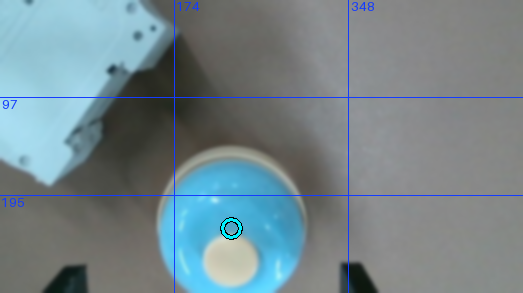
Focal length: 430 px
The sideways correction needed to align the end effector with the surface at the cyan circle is 7 millimetres to the right.
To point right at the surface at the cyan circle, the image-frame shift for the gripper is up.
